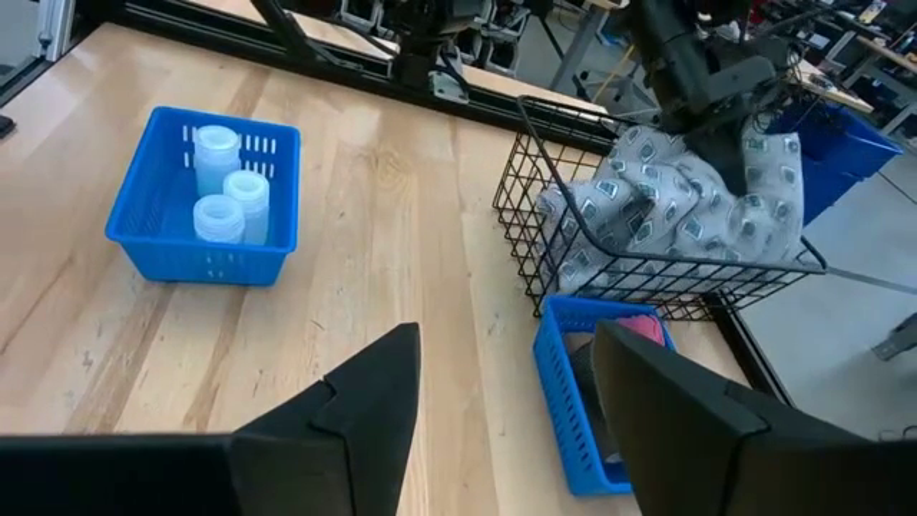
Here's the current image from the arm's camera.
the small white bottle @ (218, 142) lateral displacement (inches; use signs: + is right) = -8
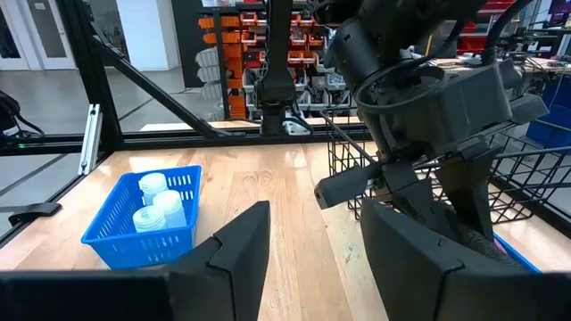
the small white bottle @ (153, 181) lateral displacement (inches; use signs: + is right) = -8
